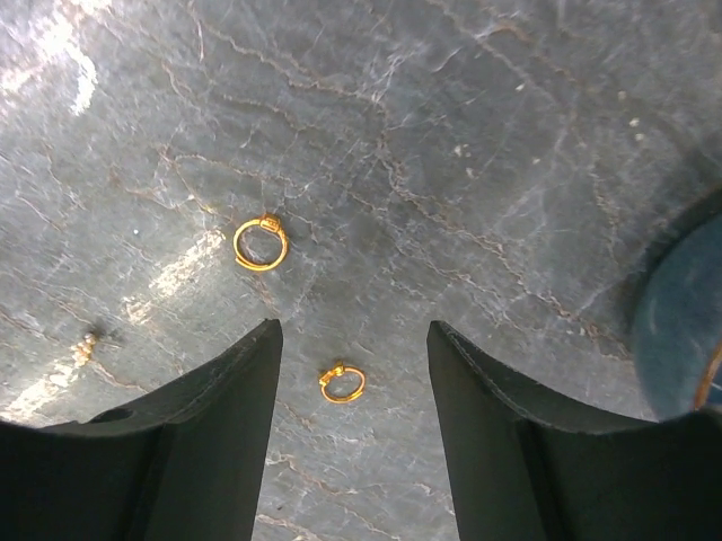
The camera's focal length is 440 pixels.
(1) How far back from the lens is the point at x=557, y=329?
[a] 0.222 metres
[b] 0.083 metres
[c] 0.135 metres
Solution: [a] 0.222 metres
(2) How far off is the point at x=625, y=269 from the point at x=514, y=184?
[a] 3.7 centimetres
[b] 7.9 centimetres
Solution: [b] 7.9 centimetres
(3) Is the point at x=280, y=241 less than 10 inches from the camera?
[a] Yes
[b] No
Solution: [a] Yes
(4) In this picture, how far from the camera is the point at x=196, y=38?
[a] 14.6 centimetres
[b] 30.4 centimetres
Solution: [a] 14.6 centimetres
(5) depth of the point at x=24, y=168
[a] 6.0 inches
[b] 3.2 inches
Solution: [a] 6.0 inches
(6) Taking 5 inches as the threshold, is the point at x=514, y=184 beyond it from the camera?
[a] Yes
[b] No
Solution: [a] Yes
